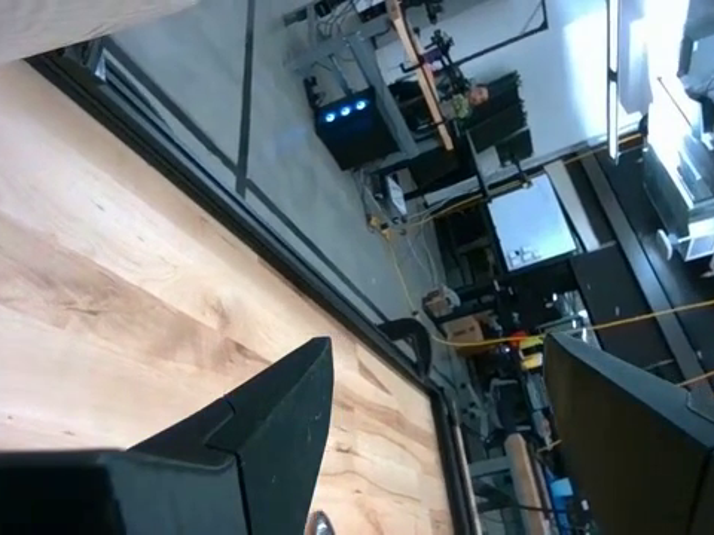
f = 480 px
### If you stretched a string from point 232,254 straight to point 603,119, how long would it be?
Roughly 5.06 metres.

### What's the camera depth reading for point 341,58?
Roughly 3.49 metres.

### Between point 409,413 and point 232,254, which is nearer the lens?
Point 232,254 is nearer.

